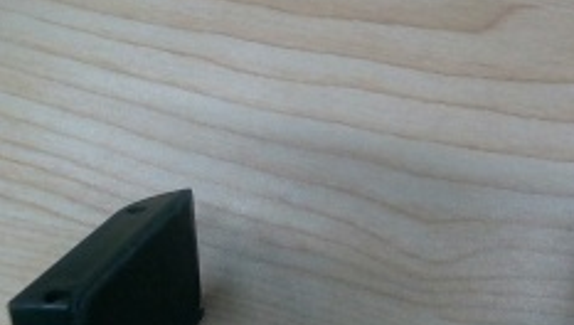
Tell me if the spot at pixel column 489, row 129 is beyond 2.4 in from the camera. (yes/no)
yes
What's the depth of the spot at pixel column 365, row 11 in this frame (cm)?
approx. 13.9 cm
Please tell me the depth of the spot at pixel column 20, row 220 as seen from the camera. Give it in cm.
approx. 11.8 cm
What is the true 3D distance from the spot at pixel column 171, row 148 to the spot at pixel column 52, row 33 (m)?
approx. 0.050 m
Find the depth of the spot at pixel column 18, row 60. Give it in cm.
approx. 14.3 cm
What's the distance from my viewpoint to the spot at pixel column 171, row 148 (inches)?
approx. 4.9 in
